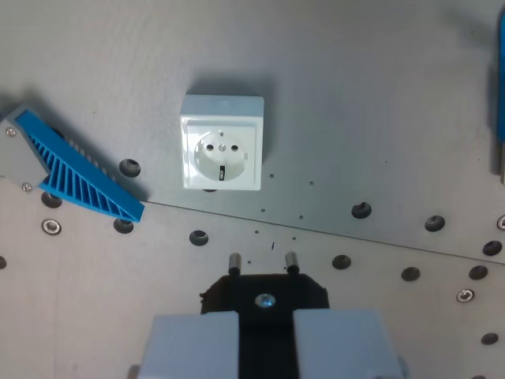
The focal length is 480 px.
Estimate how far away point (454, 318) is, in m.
0.49
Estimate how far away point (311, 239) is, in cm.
44.3
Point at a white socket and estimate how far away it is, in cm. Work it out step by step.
Position in the image: (222, 126)
Endpoints: (220, 188), (222, 96)
Apparent size = √((222 − 220)² + (188 − 96)²) = 92 px
Real size ≈ 7.0 cm
Depth = focal length × real size ÷ apparent size = 480 × 7.0 ÷ 92 = 36.5 cm
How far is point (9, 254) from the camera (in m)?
0.45
